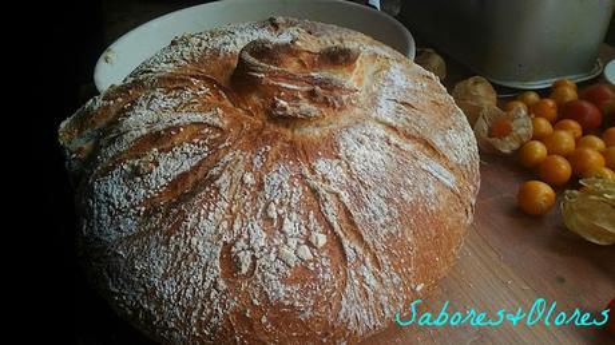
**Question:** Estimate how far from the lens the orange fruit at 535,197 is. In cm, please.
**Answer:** approx. 46.4 centimeters

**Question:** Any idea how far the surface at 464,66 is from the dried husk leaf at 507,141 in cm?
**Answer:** approx. 9.5 centimeters

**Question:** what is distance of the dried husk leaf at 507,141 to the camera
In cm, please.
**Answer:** approx. 50.0 centimeters

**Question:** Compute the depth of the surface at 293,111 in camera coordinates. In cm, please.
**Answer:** approx. 39.2 centimeters

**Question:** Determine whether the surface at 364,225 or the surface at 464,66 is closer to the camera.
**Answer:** the surface at 364,225

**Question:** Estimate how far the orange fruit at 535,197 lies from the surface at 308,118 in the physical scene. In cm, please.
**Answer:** approx. 14.2 centimeters

